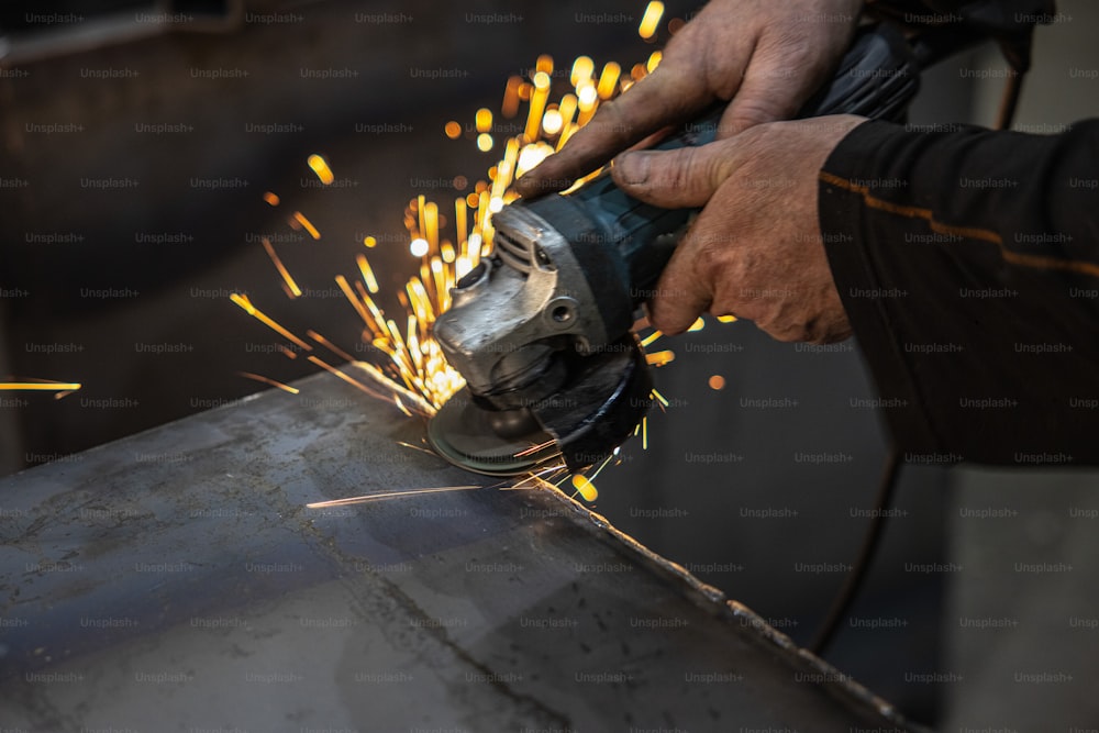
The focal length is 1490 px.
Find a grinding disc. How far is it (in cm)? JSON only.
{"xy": [484, 443], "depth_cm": 70.2}
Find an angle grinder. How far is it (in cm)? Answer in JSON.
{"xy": [592, 298], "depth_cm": 65.9}
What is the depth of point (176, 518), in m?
0.670
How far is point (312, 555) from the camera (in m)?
0.647
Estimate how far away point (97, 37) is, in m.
1.000
